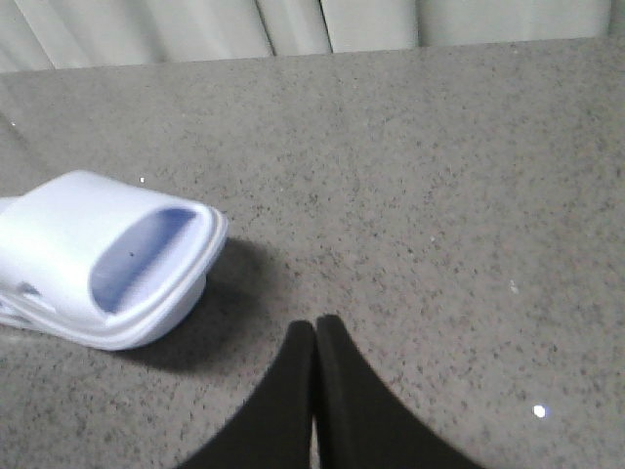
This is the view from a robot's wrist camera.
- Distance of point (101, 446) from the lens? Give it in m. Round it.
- 0.25 m.
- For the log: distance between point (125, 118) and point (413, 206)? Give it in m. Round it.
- 0.37 m.
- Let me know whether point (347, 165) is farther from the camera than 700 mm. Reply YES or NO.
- NO.
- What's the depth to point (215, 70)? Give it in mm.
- 575 mm.
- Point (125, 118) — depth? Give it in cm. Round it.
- 54 cm.
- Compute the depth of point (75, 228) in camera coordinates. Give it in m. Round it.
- 0.25 m.
